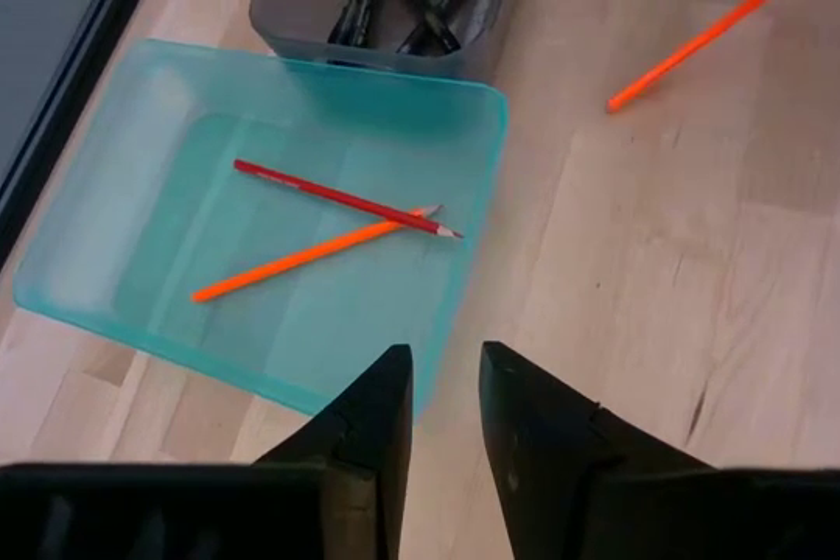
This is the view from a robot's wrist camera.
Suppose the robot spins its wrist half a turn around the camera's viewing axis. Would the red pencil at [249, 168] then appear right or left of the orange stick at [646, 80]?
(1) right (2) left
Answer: (1) right
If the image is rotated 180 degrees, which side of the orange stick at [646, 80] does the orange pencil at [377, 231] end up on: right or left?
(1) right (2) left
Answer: (1) right
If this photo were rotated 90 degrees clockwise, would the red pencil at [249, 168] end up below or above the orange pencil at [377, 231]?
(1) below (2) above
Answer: (2) above
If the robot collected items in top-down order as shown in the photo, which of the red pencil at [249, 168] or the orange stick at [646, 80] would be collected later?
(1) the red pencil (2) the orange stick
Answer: (1) the red pencil
